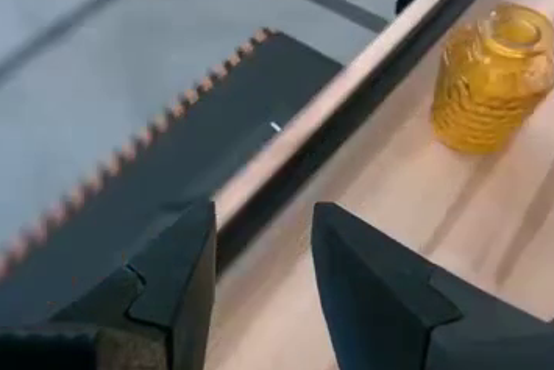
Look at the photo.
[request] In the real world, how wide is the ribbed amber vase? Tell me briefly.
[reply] I'd put it at 0.072m.
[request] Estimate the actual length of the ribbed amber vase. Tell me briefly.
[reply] I'd say 0.106m.
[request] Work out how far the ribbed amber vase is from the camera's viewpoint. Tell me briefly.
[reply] Estimated at 0.319m.
